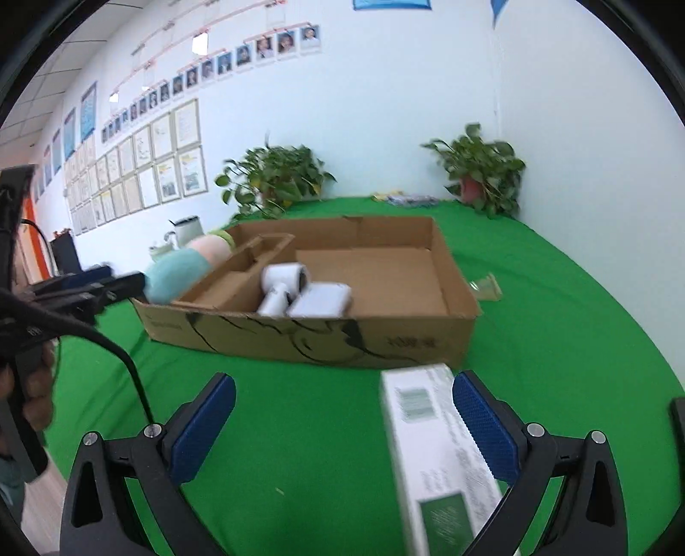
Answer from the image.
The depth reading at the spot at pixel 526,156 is twenty-eight inches.
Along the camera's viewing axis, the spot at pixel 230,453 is seven inches out.
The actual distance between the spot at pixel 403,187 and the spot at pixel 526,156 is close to twenty-four inches.
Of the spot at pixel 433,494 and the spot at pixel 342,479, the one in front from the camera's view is the spot at pixel 433,494.
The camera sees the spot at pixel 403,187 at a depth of forty-six inches.
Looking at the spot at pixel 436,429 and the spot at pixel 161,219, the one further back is the spot at pixel 161,219.
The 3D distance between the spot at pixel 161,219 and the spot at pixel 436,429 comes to eighty-three inches.
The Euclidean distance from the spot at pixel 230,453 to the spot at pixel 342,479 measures four inches.
